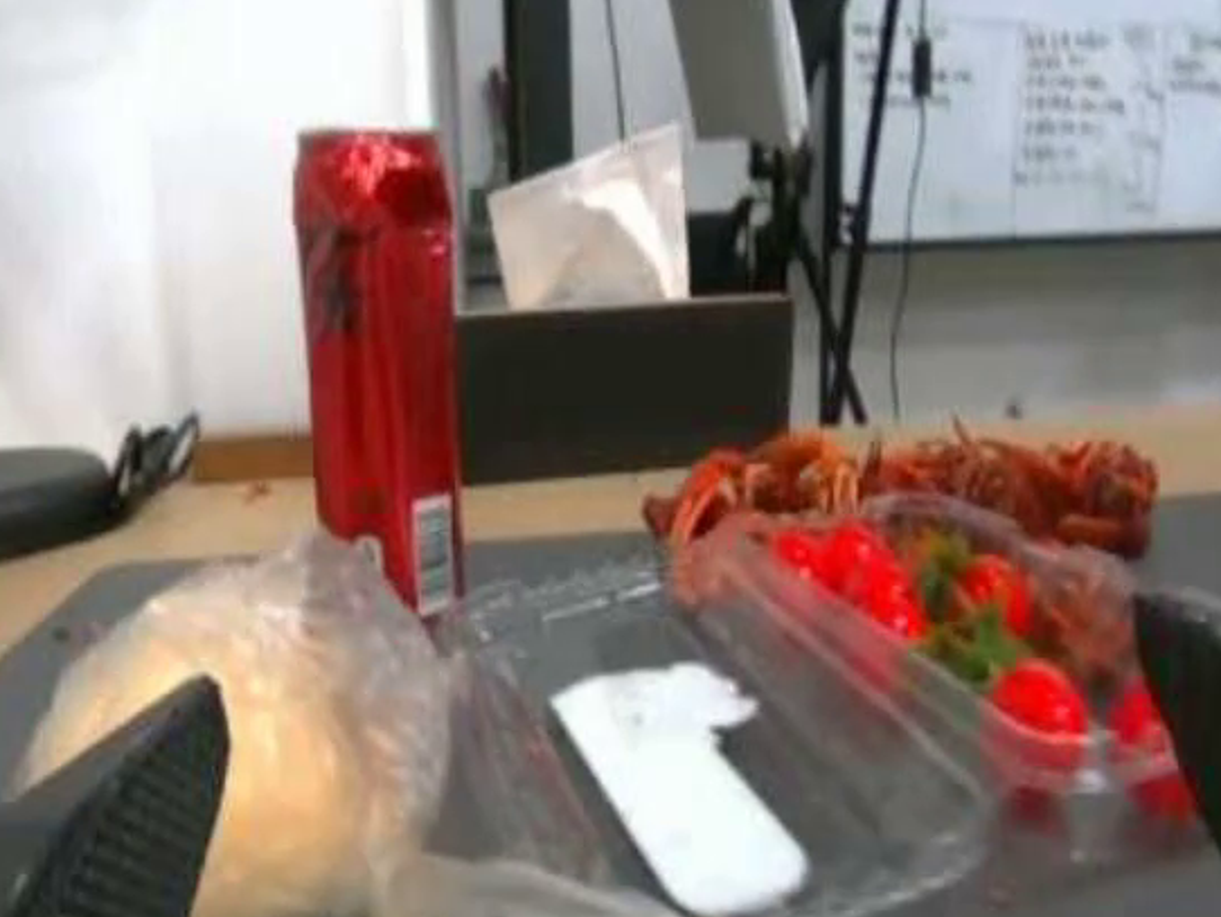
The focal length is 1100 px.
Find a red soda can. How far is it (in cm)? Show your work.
Pixel: (370, 203)
Edges: (309, 374), (453, 370)
Size in pixels = sqrt((453 - 309)^2 + (374 - 370)^2) = 144 px
True size: about 5.2 cm
Depth = focal length * true size / size in pixels = 1100 * 5.2 / 144 = 39.7 cm
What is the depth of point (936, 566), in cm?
36.3
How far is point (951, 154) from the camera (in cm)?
248.4
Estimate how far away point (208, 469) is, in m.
0.709
